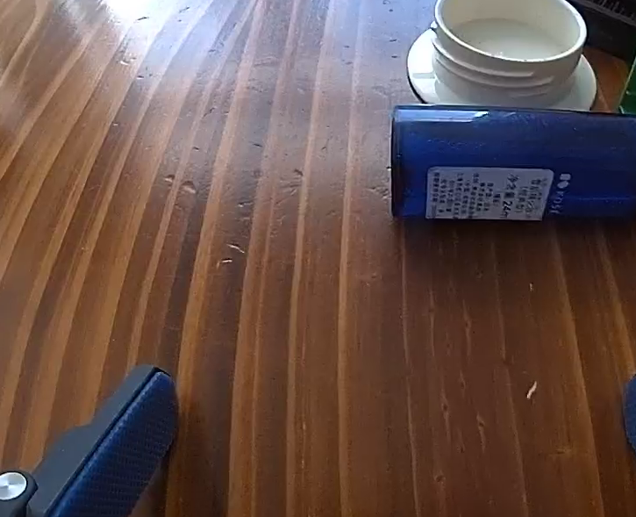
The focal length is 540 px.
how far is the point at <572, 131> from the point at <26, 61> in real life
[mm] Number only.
231

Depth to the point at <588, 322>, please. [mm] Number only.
119

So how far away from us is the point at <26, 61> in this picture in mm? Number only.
216

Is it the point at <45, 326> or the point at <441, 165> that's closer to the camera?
point at <441, 165>

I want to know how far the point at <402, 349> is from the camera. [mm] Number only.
123

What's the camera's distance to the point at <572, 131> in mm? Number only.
114

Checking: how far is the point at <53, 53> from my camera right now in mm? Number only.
214

